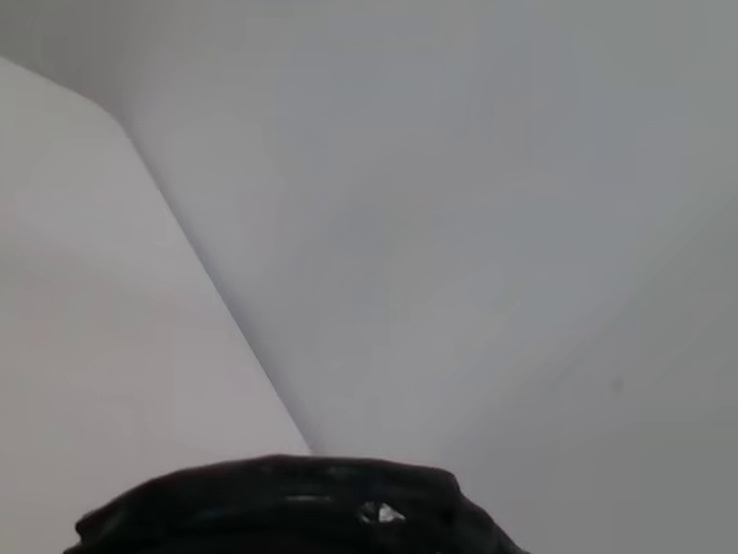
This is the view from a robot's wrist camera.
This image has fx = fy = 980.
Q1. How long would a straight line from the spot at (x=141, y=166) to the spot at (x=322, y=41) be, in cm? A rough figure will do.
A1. 18

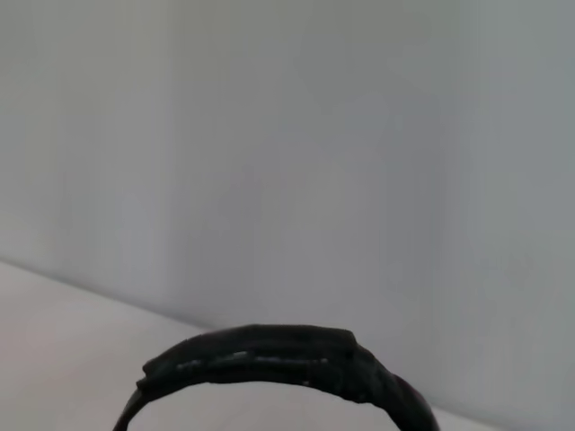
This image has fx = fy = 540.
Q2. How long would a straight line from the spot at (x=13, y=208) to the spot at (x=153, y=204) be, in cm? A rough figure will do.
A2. 24

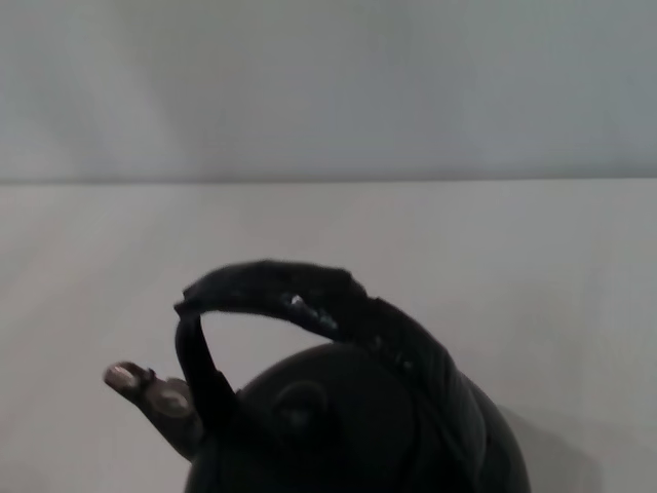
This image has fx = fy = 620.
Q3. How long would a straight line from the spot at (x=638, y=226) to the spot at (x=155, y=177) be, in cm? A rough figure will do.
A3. 47

